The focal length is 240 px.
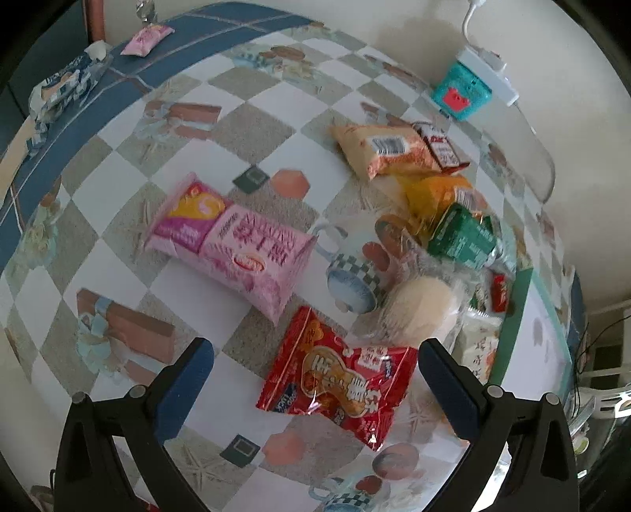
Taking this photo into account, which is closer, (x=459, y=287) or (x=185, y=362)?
(x=185, y=362)

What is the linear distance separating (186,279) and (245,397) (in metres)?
0.09

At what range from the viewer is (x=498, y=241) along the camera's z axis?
206 mm

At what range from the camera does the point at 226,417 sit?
13.2 cm

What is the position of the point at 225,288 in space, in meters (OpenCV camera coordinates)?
(-0.059, 0.012, 0.154)

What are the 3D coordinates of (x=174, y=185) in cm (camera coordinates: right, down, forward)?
(-10.9, -6.6, 15.8)

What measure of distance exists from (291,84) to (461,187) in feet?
0.69

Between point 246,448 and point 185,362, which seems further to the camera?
point 246,448

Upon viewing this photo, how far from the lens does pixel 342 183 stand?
197 millimetres

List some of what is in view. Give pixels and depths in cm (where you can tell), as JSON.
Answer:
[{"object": "wrapped round bun", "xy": [417, 310], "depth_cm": 14.3}, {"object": "pink packet", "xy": [233, 244], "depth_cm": 12.6}, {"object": "crumpled blue bag", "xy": [59, 91]}, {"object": "red packet", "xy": [338, 378], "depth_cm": 12.0}, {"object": "pink sachet", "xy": [145, 38]}]

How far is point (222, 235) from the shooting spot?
12.5 centimetres

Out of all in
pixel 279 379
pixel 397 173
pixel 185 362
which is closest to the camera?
pixel 185 362

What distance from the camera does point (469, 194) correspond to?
18.6cm

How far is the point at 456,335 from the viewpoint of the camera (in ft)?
0.51

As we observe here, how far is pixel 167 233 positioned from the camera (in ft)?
0.39

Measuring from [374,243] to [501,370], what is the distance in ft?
0.61

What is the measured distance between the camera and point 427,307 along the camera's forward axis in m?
0.14

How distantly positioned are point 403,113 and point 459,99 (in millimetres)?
132
